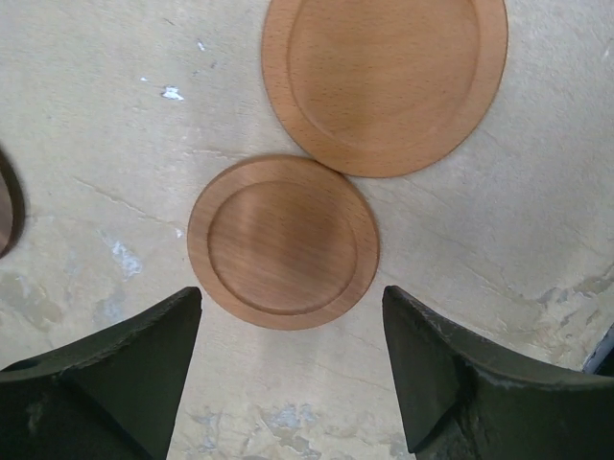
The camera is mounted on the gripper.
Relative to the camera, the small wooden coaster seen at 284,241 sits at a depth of 6.8 in.
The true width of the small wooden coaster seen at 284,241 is 3.5 in.
